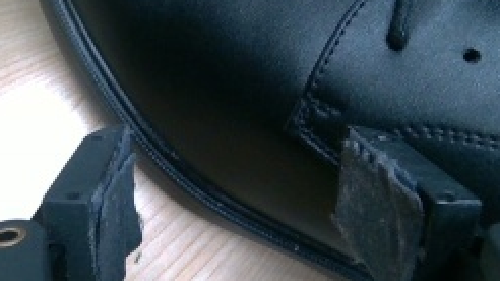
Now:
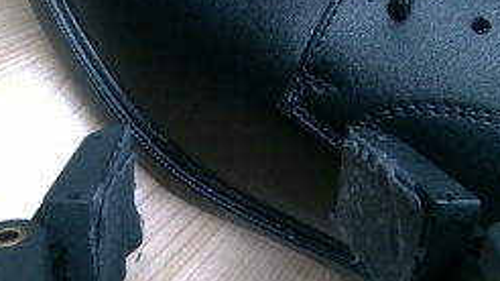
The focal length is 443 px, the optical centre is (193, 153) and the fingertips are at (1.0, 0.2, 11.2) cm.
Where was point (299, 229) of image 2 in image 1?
[304, 241]
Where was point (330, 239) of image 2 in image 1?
[333, 251]
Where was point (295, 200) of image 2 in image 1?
[300, 214]
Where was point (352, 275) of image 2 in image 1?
out of view
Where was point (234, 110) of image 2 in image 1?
[243, 130]
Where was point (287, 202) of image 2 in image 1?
[293, 216]
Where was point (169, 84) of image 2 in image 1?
[182, 105]
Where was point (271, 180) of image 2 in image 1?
[277, 195]
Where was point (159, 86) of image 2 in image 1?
[172, 106]
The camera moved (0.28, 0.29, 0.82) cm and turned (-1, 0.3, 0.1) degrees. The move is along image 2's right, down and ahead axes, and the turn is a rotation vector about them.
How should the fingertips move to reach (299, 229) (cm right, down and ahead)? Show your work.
In image 1: (304, 241)
Lens distortion: small
With the camera's turn undone = (304, 241) rotated by (1, -0.3, -0.1) degrees = (301, 233)
Parallax in y = 233 - 229 = 4 px, too small to triangulate
Estimated depth ≈ 13.1 cm
Right of the camera = (x - centre x) * depth / focal length = (299 - 193) * 13.1 / 443 = 3.1 cm
Down from the camera = (y - centre y) * depth / focal length = (229 - 153) * 13.1 / 443 = 2.2 cm
From the fingertips = (right, down, depth) - fingertips = (3.1, 2.2, 13.1) - (1.0, 0.2, 11.2) = (2.1, 2.0, 1.9) cm
If I closed now, would that point be between the fingertips? no
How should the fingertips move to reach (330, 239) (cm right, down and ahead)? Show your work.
In image 1: (333, 251)
Lens distortion: small
With the camera's turn undone = (333, 251) rotated by (1, -0.3, -0.1) degrees = (330, 243)
Parallax in y = 243 - 239 = 4 px, too small to triangulate
Estimated depth ≈ 12.5 cm
Right of the camera = (x - centre x) * depth / focal length = (330 - 193) * 12.5 / 443 = 3.9 cm
Down from the camera = (y - centre y) * depth / focal length = (239 - 153) * 12.5 / 443 = 2.4 cm
From the fingertips = (right, down, depth) - fingertips = (3.9, 2.4, 12.5) - (1.0, 0.2, 11.2) = (2.9, 2.2, 1.3) cm
If I closed now, would that point be between the fingertips? no
